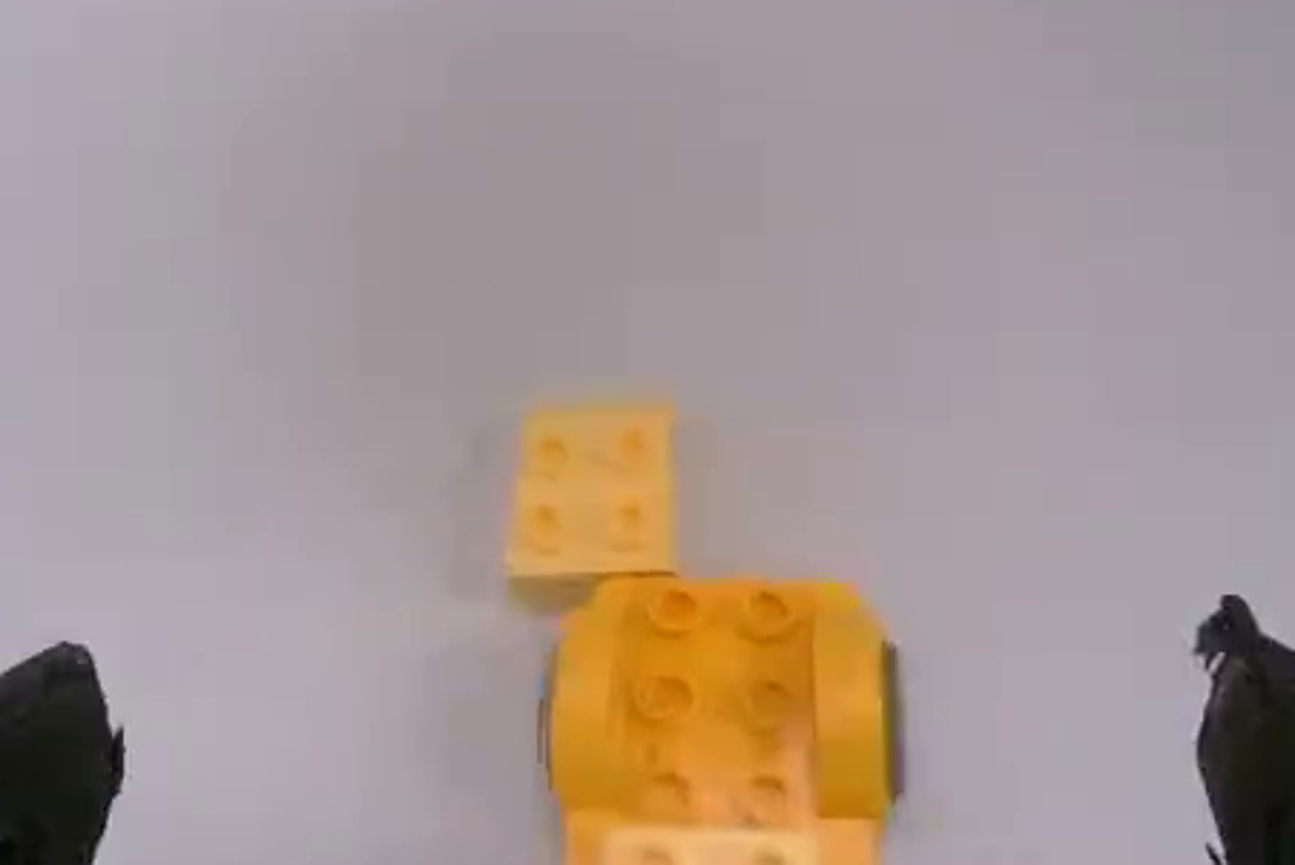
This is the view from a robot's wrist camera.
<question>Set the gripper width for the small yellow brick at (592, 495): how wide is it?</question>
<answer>Approx. 3.3 cm</answer>
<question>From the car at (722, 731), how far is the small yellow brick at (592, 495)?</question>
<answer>Approx. 5.4 cm</answer>
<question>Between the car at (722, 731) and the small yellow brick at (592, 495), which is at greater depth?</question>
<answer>The small yellow brick</answer>
